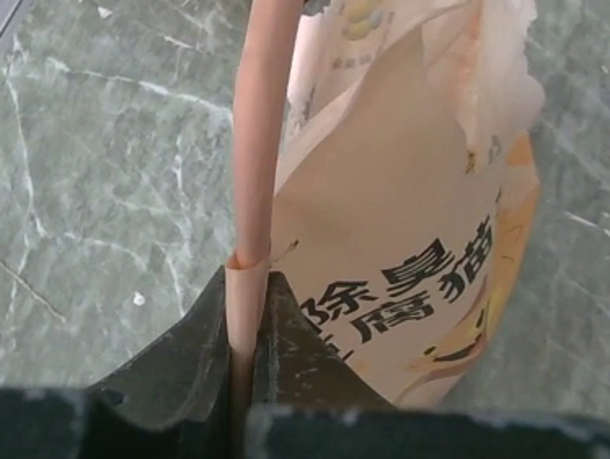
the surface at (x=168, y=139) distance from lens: 474 millimeters
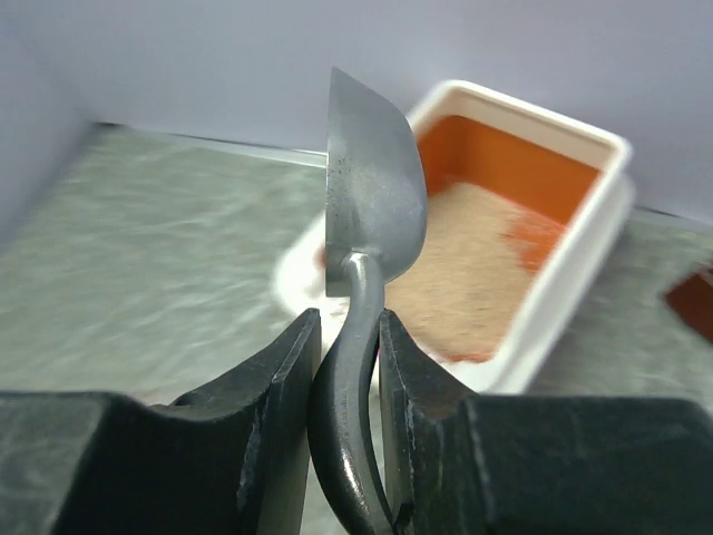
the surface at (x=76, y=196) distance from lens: 754 millimeters
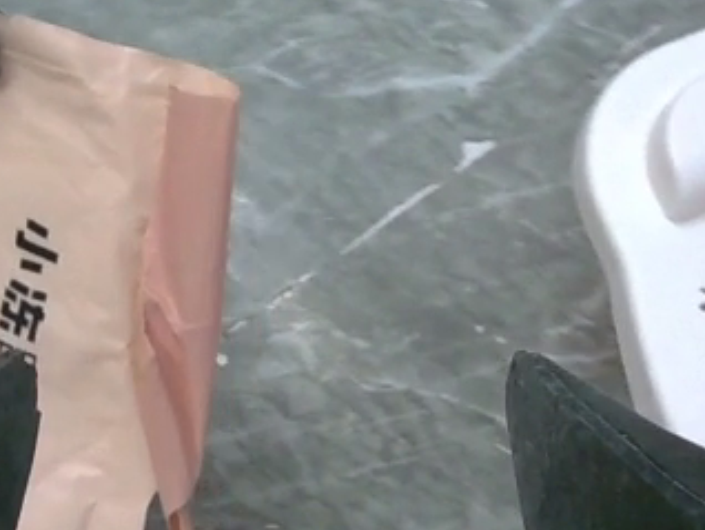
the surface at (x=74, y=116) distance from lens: 211 millimeters
